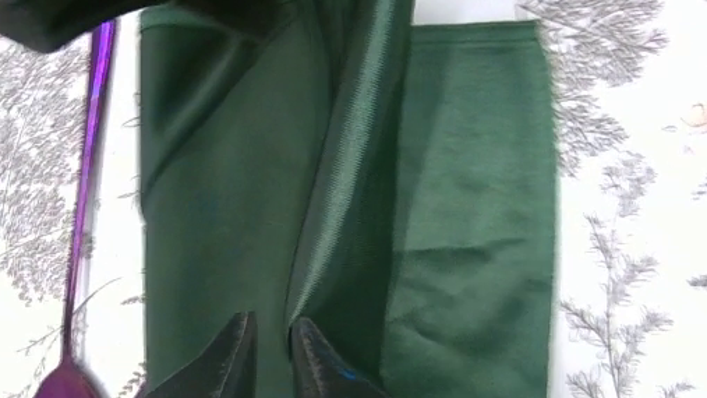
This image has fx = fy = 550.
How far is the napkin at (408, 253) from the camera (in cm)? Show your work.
True span ≈ 15.1 cm
Edge pixels: (146, 263), (553, 249)
Span in the image = √((553 − 146)² + (263 − 249)²) = 407 px
Distance = focal length × true span / span in the image = 550 × 15.1 / 407 = 20.4 cm
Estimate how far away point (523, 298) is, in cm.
19.3
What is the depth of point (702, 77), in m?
0.177
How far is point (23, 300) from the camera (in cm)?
24.2
